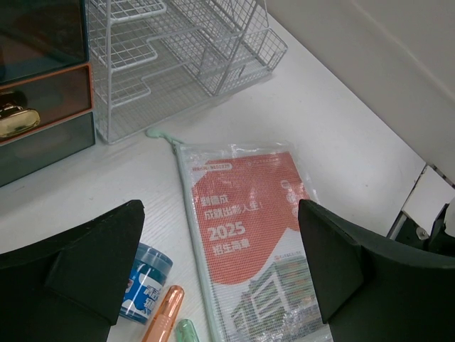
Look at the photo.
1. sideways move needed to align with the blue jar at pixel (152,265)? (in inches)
left by 3.1
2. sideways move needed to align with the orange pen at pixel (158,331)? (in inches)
left by 2.9
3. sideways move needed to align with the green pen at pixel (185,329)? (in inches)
left by 1.8
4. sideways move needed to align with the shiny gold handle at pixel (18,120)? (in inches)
left by 7.6
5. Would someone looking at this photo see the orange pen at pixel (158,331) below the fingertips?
yes
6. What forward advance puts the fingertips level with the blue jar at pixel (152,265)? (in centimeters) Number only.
3.3
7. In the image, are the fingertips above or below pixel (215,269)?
above
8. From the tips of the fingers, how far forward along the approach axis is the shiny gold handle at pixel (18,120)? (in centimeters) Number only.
12.1
